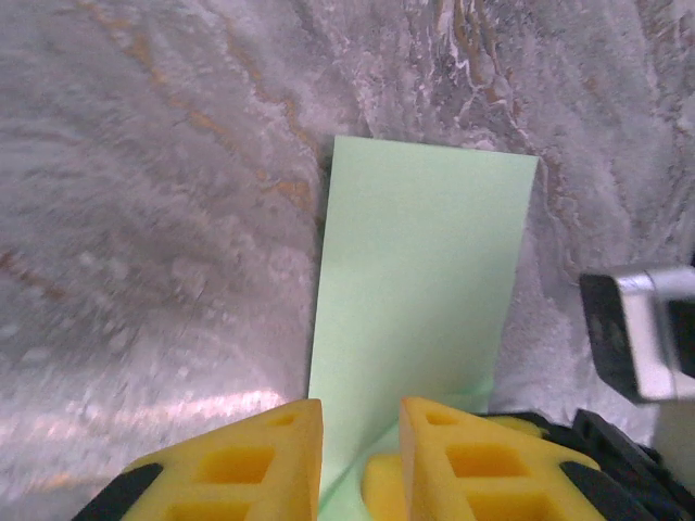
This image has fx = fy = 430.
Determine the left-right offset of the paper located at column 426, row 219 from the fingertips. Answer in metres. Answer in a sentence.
The TCP must translate sideways to align with the paper located at column 426, row 219, by 0.022 m right.

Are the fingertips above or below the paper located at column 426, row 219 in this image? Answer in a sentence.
The fingertips appear below the paper located at column 426, row 219 in the image.

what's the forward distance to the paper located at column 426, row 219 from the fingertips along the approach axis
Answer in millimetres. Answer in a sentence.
The axial distance from the jaws to the paper located at column 426, row 219 is 67 mm.

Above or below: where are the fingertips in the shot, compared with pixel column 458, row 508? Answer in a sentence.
The fingertips appear above pixel column 458, row 508 in the shot.

